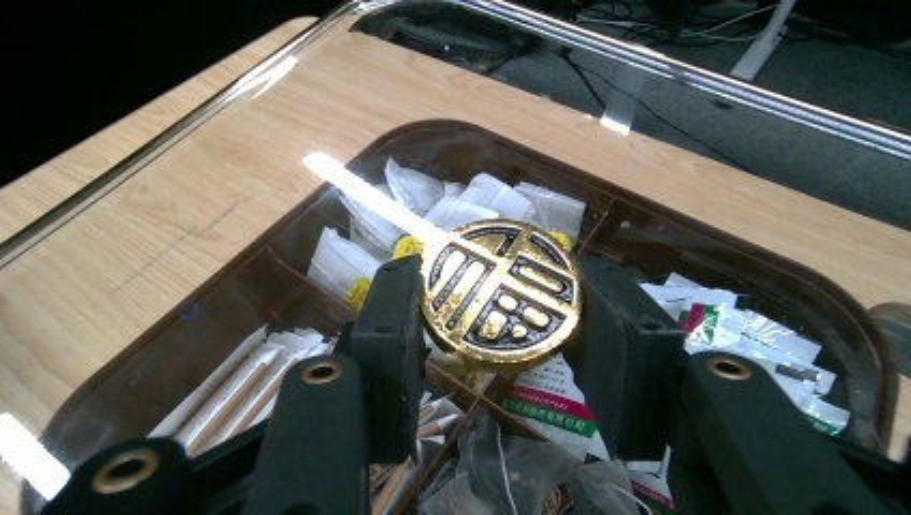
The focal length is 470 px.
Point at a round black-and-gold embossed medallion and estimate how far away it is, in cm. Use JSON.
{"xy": [501, 305], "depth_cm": 9.1}
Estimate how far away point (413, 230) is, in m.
0.245
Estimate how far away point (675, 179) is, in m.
0.326
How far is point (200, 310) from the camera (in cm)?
20.5
